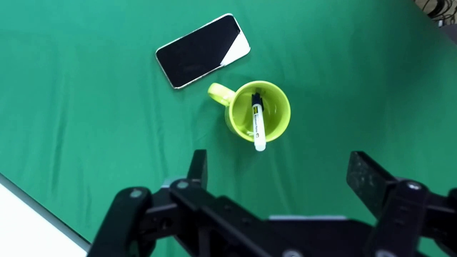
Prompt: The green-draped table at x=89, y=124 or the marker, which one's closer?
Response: The marker.

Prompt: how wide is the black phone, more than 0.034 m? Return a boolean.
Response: True

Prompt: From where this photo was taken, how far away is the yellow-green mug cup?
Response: 0.407 m.

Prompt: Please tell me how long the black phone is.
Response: 0.149 m.

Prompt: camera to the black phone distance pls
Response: 0.435 m.

